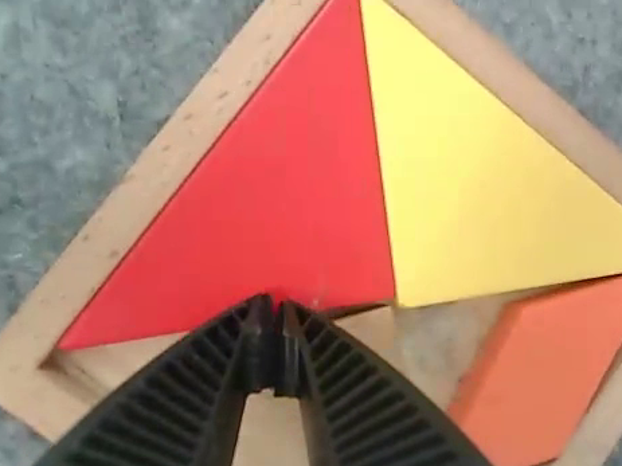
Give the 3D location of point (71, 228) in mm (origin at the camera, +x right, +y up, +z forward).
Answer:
(-52, 1, 131)

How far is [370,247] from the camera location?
0.438 feet

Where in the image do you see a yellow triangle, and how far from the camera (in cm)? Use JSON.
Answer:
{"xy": [482, 180], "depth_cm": 13.8}

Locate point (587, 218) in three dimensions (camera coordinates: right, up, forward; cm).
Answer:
(6.4, 0.3, 14.3)

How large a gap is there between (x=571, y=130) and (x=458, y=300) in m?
0.05

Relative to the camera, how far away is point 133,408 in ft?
0.30

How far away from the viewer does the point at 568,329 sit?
0.470 feet

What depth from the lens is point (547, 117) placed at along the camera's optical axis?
14.2 cm

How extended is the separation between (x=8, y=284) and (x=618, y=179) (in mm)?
139

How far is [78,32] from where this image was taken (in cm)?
13.0

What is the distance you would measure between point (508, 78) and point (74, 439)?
0.376ft

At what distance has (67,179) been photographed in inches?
5.15

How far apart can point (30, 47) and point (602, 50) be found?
0.13 metres

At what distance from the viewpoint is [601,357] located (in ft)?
0.47

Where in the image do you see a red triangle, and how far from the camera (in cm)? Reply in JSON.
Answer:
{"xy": [268, 195], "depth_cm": 13.0}

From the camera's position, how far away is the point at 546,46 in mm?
148

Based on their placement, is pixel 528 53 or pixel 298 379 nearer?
pixel 298 379

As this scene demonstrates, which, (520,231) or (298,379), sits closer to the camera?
(298,379)

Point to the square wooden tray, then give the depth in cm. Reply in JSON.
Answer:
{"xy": [132, 208], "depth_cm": 12.7}

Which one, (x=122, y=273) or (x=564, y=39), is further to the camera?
(x=564, y=39)
